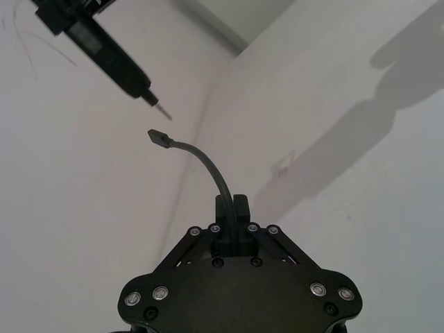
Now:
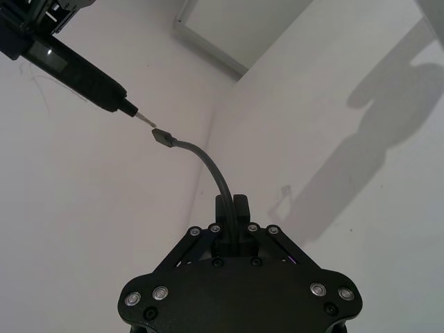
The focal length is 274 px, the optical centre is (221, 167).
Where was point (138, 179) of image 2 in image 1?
[130, 152]
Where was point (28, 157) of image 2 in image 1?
[13, 122]
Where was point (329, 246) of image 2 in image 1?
[326, 233]
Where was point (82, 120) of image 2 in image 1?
[73, 87]
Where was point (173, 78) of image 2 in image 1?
[171, 49]
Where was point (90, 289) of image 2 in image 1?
[76, 262]
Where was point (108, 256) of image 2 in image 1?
[96, 229]
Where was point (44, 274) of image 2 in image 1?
[29, 244]
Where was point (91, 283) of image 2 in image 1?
[78, 256]
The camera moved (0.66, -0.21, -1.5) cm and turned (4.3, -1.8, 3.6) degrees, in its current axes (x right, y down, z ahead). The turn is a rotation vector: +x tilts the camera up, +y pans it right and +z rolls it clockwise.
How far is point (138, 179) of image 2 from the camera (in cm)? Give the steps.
In image 1: (130, 152)
Lens distortion: small
With the camera's turn undone = (130, 152) rotated by (-4.3, 1.8, -3.6) degrees = (139, 178)
Shift in x = 139 - 138 = 1 px, too small to triangulate
Depth by eye ≈ 65.4 cm
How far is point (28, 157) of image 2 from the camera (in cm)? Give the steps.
In image 1: (13, 122)
Lens distortion: small
With the camera's turn undone = (13, 122) rotated by (-4.3, 1.8, -3.6) degrees = (26, 156)
Shift in x = 26 - 28 = -2 px, too small to triangulate
Depth by eye ≈ 53.0 cm
